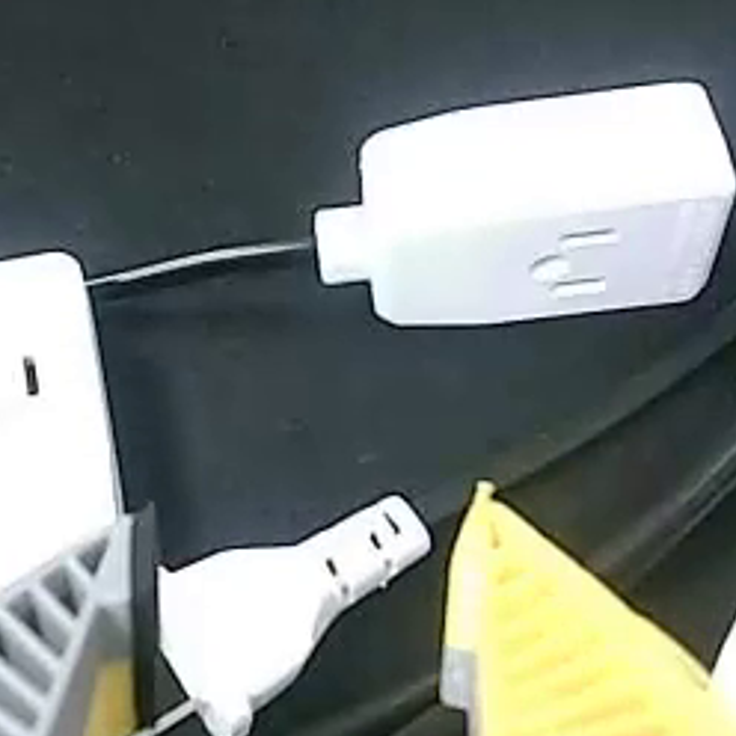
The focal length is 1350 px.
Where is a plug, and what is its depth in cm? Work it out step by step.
Position in the image: (583, 203)
Endpoints: (315, 232), (734, 186)
Apparent size = sqrt((734 - 315)**2 + (232 - 186)**2) = 422 px
Physical size ~ 5.6 cm
Distance from the camera = focal length * physical size / apparent size = 1350 * 5.6 / 422 = 17.9 cm
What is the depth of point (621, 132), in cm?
18.2
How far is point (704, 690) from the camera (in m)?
0.088
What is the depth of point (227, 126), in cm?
22.1
